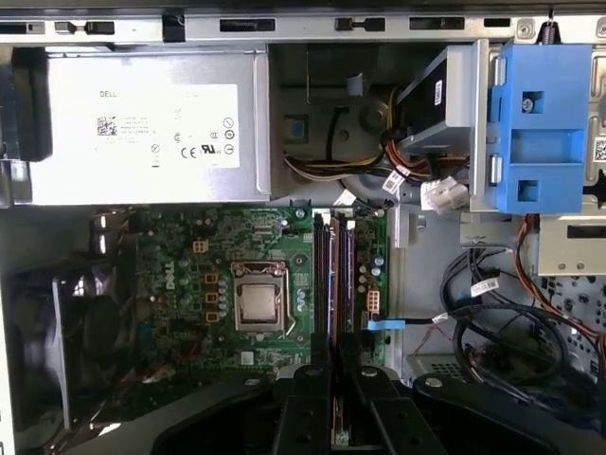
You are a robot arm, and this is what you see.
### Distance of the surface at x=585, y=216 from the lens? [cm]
19.6 centimeters

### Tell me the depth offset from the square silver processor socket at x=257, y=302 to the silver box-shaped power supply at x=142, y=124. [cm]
-15.1 centimeters

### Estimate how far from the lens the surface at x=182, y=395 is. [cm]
31.6 centimeters

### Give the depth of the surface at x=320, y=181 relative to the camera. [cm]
34.9 centimeters

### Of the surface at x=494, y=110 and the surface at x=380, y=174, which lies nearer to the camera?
the surface at x=494, y=110

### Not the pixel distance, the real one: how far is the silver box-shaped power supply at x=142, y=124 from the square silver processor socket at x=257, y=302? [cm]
19.9 centimeters

